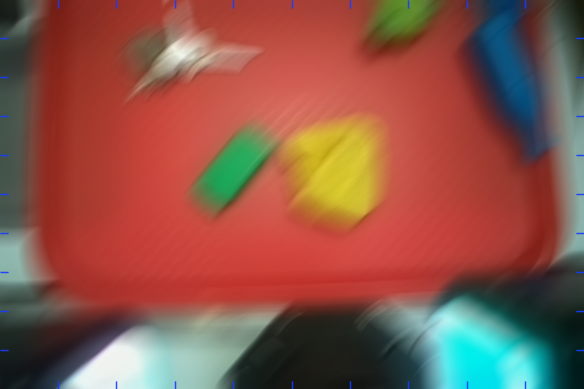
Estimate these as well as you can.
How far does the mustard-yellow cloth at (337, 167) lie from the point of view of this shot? 272 mm
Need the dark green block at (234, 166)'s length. 62 mm
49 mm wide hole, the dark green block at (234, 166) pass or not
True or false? true
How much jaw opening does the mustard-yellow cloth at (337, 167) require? 66 mm
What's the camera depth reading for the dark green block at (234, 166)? 288 mm
